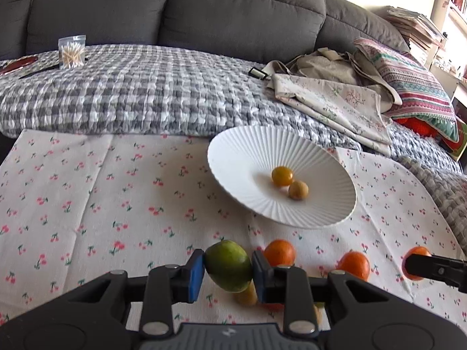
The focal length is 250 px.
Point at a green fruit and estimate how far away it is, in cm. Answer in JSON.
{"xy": [227, 262], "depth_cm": 13.6}
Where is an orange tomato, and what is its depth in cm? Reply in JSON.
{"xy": [355, 262], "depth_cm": 23.6}
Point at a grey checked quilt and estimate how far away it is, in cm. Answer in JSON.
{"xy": [128, 89], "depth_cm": 38.5}
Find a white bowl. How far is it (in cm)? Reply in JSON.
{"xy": [243, 155], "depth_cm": 36.7}
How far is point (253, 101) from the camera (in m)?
0.453
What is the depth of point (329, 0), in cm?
74.6
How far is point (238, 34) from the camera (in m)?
0.723
